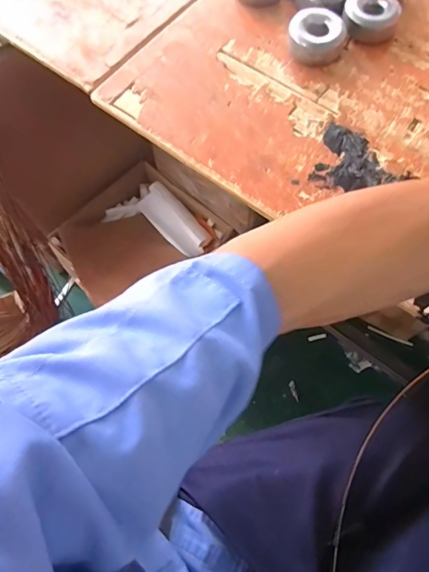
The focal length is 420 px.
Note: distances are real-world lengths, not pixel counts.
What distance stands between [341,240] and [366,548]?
0.461 m

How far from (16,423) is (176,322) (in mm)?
81

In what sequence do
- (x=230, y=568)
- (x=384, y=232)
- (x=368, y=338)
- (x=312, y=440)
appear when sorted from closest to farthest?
(x=384, y=232) < (x=230, y=568) < (x=312, y=440) < (x=368, y=338)

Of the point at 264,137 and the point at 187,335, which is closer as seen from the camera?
the point at 187,335

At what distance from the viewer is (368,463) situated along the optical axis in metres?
0.503

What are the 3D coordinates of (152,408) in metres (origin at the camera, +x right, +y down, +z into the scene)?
(-0.025, 0.051, 0.172)

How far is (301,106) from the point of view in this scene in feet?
1.749

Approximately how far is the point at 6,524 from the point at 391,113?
571 millimetres

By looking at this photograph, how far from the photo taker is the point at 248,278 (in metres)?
0.232

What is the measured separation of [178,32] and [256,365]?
54.6cm

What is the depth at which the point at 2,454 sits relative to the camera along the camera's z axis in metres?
0.134

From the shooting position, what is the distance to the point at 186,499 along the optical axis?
0.484 meters

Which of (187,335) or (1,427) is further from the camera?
(187,335)

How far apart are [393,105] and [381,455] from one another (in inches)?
17.17

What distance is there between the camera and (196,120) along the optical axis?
20.92 inches

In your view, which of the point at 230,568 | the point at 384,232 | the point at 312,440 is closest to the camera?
the point at 384,232

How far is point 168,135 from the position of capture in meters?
0.531

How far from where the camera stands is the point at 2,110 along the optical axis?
2.452ft

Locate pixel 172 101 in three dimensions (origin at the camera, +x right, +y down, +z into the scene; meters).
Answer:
(-0.054, -0.241, 0.544)

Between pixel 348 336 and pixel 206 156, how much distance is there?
0.835 meters

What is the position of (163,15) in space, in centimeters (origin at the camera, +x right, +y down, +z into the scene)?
(-7.3, -39.0, 59.9)

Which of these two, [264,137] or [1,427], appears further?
[264,137]

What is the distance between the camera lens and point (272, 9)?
592mm
